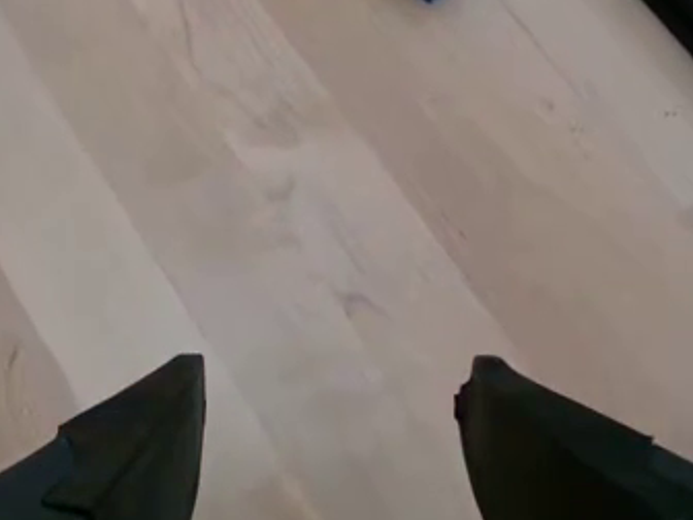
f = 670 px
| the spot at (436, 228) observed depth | 0.26 m |
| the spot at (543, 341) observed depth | 0.26 m |
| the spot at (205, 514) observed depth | 0.21 m |
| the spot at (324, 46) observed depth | 0.28 m |
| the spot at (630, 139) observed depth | 0.30 m |
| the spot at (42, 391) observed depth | 0.21 m |
